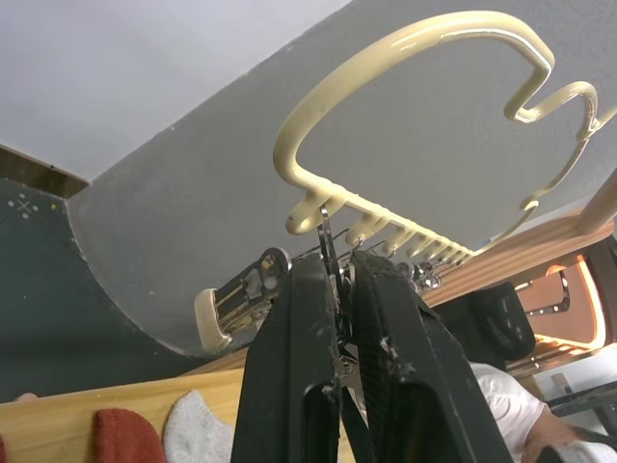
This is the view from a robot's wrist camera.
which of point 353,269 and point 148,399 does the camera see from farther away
Point 148,399.

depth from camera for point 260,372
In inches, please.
2.5 inches.

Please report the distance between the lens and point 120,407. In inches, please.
11.9 inches.

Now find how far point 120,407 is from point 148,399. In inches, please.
1.2 inches.

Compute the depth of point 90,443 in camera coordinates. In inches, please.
10.6 inches.

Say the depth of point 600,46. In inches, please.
23.2 inches.

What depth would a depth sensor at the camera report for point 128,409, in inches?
12.1 inches.

